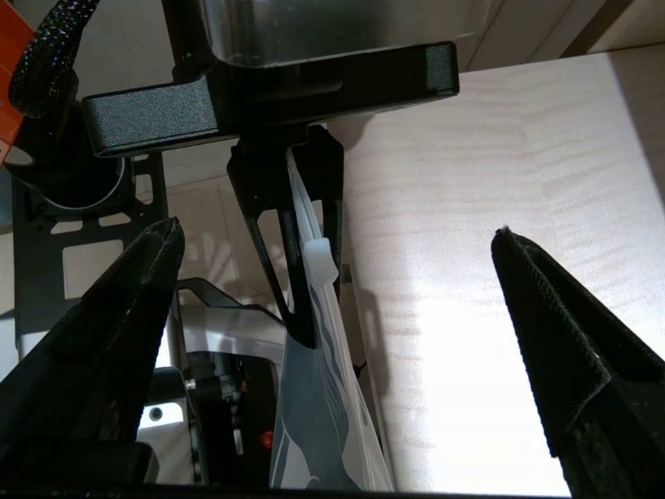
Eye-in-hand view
[request] What's the camera's distance to the pale wooden table @ (515, 172)? Give it in centimeters. A rough figure will do.
[reply] 32
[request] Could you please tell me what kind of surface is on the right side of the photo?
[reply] It is a pale, light-coloured surface with a wood-like grain.
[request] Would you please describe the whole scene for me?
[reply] Two dark gripper fingers reach in from the left and right edges, with a pale wood-grain surface on the right. In the middle, a black frame-like mechanism is next to a hanging grey and white patterned piece of thin material. Black and metallic equipment parts fill the left side, with a bit of orange at the upper left corner.
[request] does the surface at (136, 126) sit further than 8.1 cm away from the lens
[reply] Yes.
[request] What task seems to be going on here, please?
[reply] Apparently handling a hanging grey and white patterned sheet or bag
[request] What distance is there between the pale wooden table @ (515, 172) and the surface at (136, 126)? Give it in centimeters. A rough figure will do.
[reply] 26
